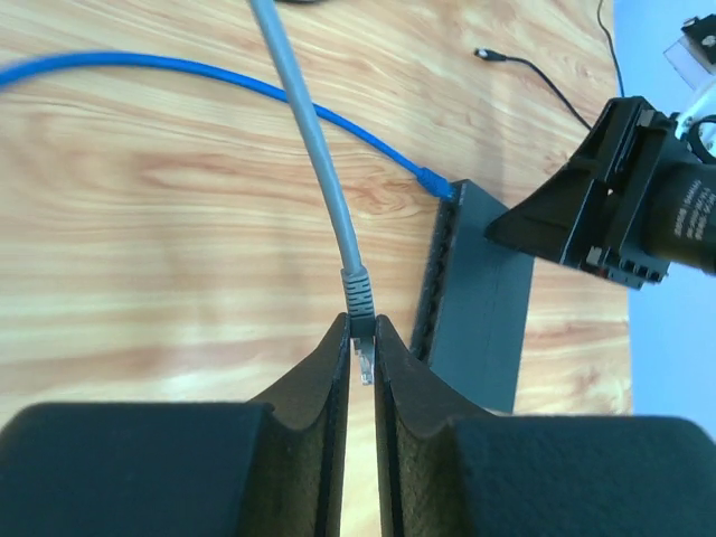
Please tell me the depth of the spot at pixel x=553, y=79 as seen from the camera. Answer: 0.456 metres.
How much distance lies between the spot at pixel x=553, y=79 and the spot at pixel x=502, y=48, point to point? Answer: 0.088 metres.
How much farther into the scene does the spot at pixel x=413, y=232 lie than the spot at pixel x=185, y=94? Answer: 0.095 metres.
